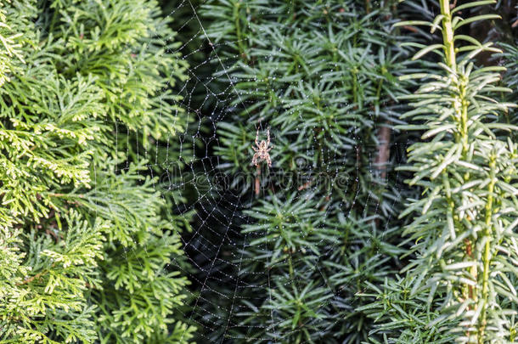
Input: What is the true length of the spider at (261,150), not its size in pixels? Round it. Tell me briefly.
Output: around 3 cm
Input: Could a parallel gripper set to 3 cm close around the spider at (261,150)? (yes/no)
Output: Yes
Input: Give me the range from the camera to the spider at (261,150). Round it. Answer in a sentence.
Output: The spider at (261,150) sits about 63 cm away.
